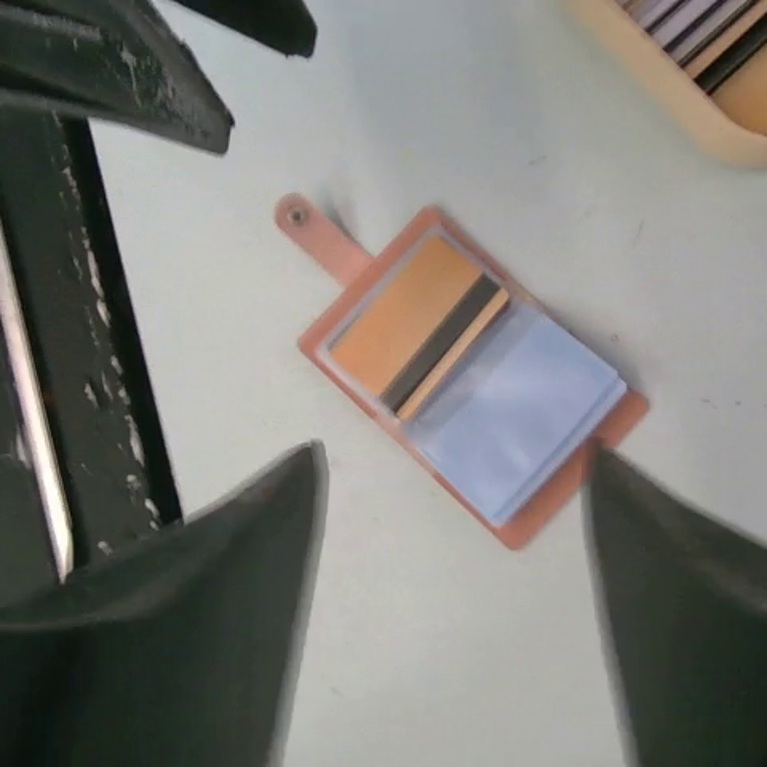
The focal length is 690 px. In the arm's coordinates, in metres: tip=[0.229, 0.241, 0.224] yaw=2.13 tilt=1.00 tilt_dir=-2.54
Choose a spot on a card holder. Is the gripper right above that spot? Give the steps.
Card holder: at (437, 344)
Spot straight below the gripper: (480, 459)
Offset right in the picture ≈ -0.022 m
Offset up in the picture ≈ 0.059 m
Picture right, in the arm's axes = (cos(yaw), sin(yaw)) = (cos(2.13), sin(2.13)) = (-0.531, 0.848)
Picture up, in the arm's axes = (-sin(yaw), cos(yaw)) = (-0.848, -0.531)
Move = offset right * picture right + offset up * picture up = -0.022 * (-0.531, 0.848) + 0.059 * (-0.848, -0.531) = (-0.038, -0.050) m
New position = tip + move = (0.229, 0.241) + (-0.038, -0.050) = (0.191, 0.191) m
Length of the move = sqrt((-0.038)^2 + (-0.050)^2) = 0.063 m
Lined up (within 0.02 m)? 0.063 >= 0.02, so no
